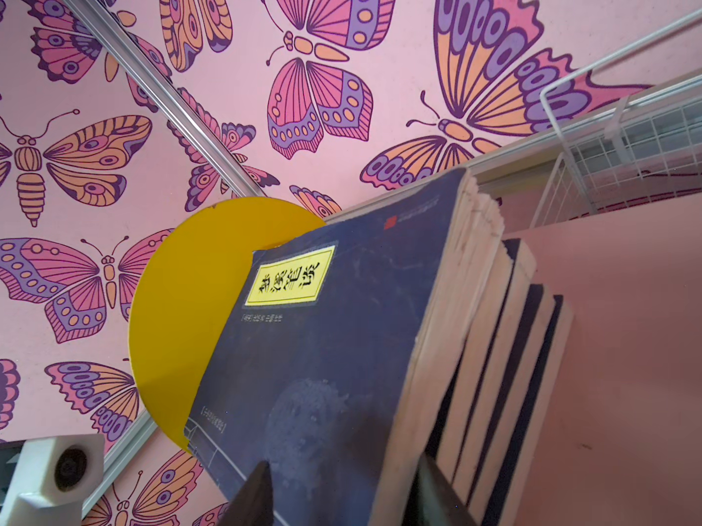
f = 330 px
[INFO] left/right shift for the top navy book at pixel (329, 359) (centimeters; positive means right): -0.4
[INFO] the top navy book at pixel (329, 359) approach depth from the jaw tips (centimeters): 4.0
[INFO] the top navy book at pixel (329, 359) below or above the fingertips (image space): above
